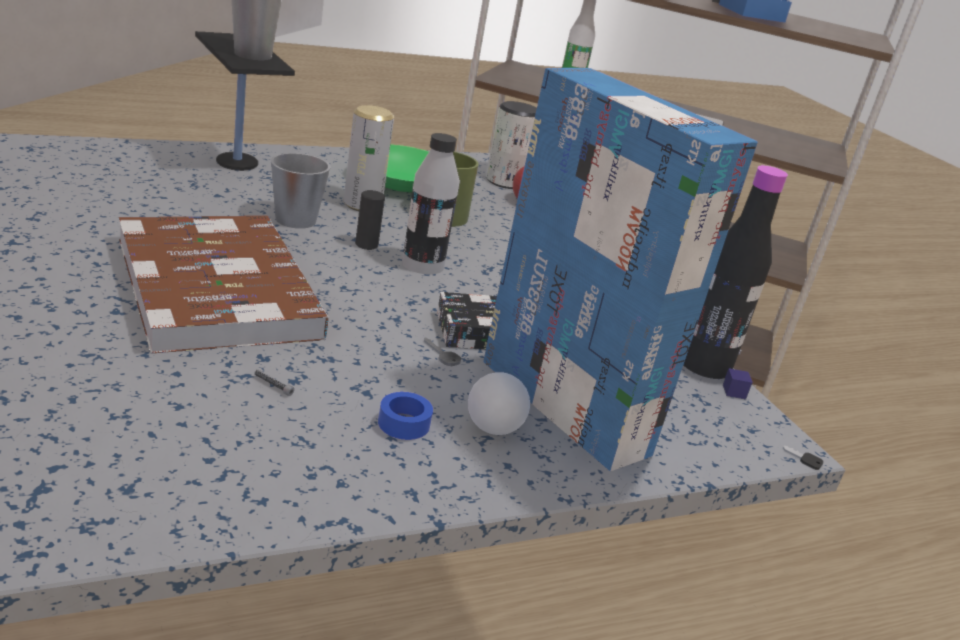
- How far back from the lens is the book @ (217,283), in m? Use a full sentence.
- The camera's distance to the book @ (217,283) comes out to 0.93 m.
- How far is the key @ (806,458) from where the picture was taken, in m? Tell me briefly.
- The key @ (806,458) lies at roughly 0.88 m from the camera.
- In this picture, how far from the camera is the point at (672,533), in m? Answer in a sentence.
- The range from the camera to the point at (672,533) is 2.01 m.
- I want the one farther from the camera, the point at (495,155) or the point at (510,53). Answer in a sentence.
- In this photo, of the point at (495,155) and the point at (510,53), the more distant one is the point at (510,53).
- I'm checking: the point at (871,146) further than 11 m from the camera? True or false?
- False
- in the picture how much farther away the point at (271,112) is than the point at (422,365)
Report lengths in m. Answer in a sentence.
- Taking the point at (422,365) as the reference, the point at (271,112) is farther away by 3.20 m.
